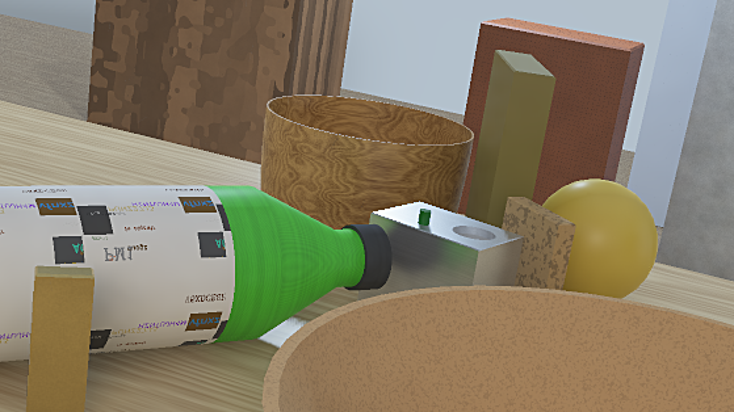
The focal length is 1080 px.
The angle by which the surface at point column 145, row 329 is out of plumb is 26°.
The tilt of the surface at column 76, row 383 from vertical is 0°.
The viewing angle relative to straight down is 75°.
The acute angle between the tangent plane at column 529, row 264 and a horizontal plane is 90°.
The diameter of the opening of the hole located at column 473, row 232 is 0.02 m.
